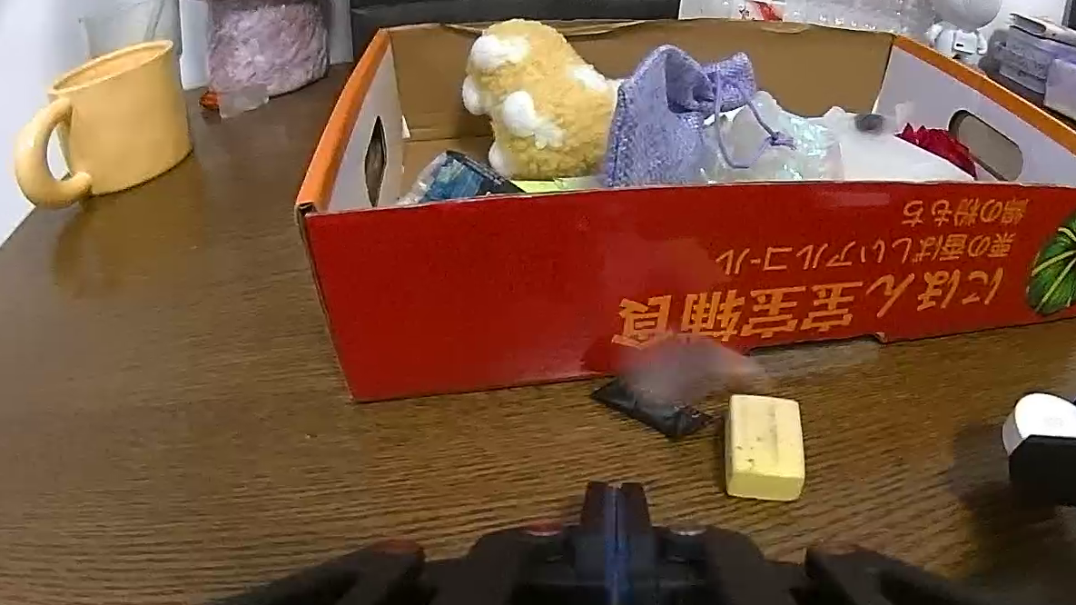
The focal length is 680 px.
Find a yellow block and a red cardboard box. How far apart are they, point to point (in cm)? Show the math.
Yellow block: pixel (763, 429), depth ≈ 19.1 cm
Red cardboard box: pixel (475, 293), depth ≈ 18.9 cm
Offset in the image plane ≈ 9.1 cm
Depth offset = 19.1 − 18.9 = 0.2 cm
Straight-line distance = √(offset in the image plane² + depth offset²) = √(9.1² + 0.2²) = 9.1 cm
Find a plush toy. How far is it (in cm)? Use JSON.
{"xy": [551, 109], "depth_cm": 28.6}
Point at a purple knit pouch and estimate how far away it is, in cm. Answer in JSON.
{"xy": [666, 130], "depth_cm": 21.0}
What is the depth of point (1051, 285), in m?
0.243
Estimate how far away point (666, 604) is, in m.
0.096
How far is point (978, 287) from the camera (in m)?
0.233
